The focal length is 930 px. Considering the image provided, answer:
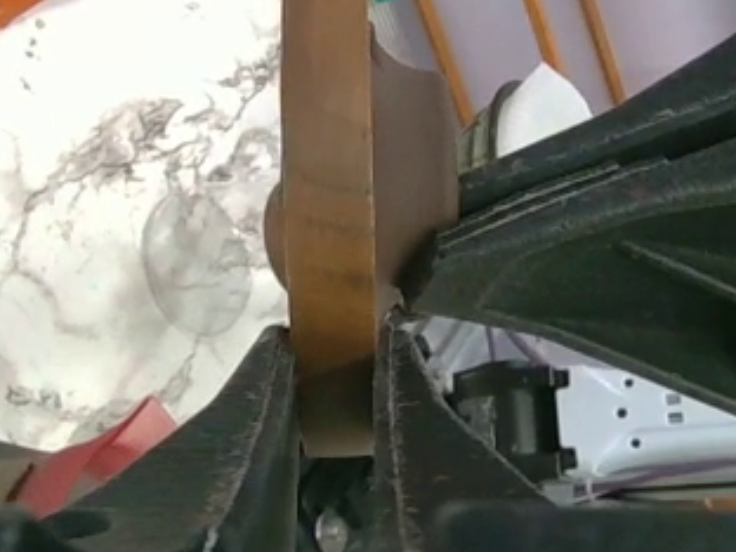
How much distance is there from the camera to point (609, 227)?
155 mm

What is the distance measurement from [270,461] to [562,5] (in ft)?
2.319

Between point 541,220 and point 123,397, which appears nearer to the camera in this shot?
point 541,220

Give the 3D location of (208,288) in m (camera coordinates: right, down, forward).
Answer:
(-0.091, 0.007, 0.535)

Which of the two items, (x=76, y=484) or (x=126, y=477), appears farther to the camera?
(x=76, y=484)

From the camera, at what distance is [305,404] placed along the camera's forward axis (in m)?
0.134

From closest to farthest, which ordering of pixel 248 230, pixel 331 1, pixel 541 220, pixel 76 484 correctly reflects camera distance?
1. pixel 331 1
2. pixel 541 220
3. pixel 76 484
4. pixel 248 230

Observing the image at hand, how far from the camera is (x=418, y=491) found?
0.083m

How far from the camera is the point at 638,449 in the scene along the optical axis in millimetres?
526

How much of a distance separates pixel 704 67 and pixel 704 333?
2.08 inches

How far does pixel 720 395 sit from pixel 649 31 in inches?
23.88

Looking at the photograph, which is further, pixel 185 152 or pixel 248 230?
pixel 248 230

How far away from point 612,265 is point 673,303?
0.020 meters

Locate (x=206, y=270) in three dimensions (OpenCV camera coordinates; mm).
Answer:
(-93, -4, 536)

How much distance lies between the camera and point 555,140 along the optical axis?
0.159 m

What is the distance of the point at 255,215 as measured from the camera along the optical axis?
584 mm

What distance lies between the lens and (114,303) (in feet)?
1.561

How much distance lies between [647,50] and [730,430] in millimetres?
344

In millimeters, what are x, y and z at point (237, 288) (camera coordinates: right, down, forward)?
(-78, 7, 558)

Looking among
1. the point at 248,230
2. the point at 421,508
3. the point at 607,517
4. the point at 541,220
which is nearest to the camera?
the point at 607,517

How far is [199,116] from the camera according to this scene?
0.555 meters

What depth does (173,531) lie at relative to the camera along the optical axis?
72 millimetres

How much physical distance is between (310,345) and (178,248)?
402 mm
